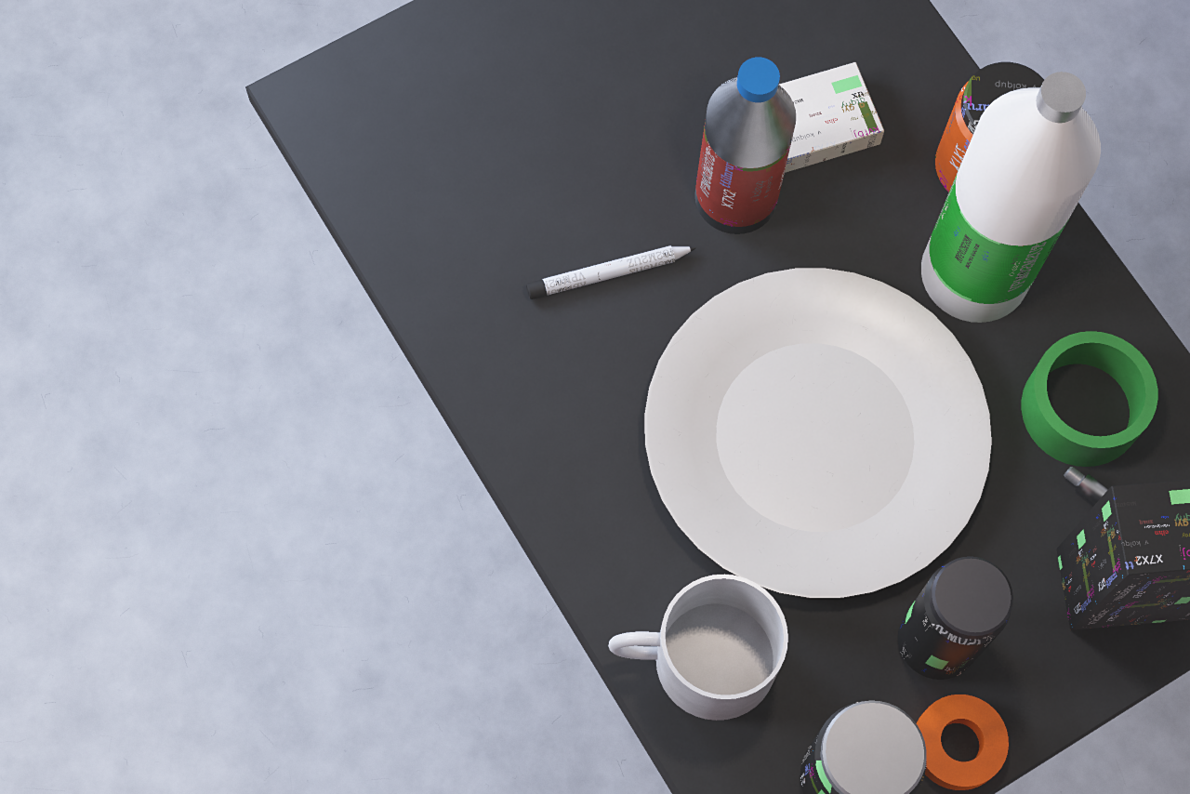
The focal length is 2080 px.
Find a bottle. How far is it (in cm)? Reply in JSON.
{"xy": [1011, 199], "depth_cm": 145.0}
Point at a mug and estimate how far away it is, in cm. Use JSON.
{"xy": [714, 646], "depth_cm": 156.8}
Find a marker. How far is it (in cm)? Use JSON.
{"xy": [605, 271], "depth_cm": 165.7}
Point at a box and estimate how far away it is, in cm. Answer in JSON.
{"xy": [831, 116], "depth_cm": 169.1}
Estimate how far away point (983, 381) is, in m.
1.645
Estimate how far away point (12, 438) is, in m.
2.518
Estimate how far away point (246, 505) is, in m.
2.495
